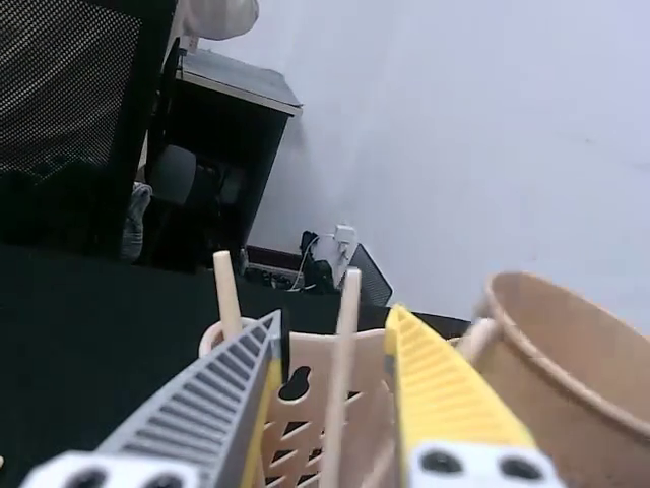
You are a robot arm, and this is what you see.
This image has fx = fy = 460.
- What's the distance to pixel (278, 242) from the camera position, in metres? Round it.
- It's about 1.79 m away.
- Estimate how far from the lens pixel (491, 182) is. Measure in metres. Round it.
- That's 1.02 m.
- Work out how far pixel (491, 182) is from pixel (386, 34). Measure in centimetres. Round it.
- Roughly 72 cm.
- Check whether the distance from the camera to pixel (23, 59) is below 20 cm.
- no
